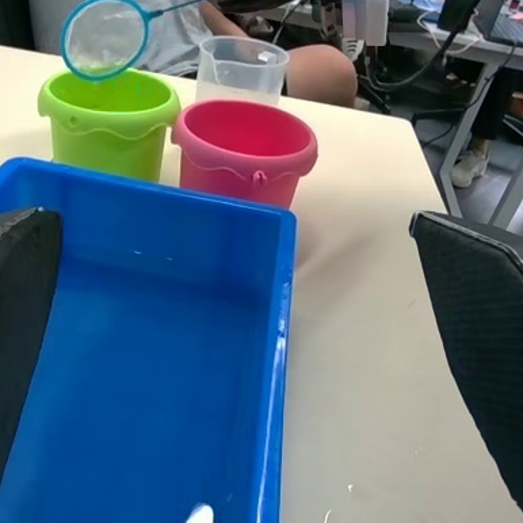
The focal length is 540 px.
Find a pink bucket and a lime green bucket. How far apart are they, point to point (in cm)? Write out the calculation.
Pink bucket: at (231, 163), depth ≈ 39.1 cm
Lime green bucket: at (110, 122), depth ≈ 41.7 cm
Difference across the image ≈ 9.9 cm
Depth difference = 41.7 - 39.1 = 2.6 cm
Total distance = √(difference across the image² + depth difference²) = √(9.9² + 2.6²) = 10.2 cm
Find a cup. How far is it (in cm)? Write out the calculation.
Location: (240, 68)
Opposite edges: (200, 67), (285, 72)
Apparent size = √((285 - 200)² + (72 - 67)²) = 85 px
Actual size ≈ 8.9 cm
Distance from the camera = focal length · actual size / apparent size = 540 · 8.9 / 85 = 56.5 cm
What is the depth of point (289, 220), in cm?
33.8
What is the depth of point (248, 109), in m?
0.482
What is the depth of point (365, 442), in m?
0.290
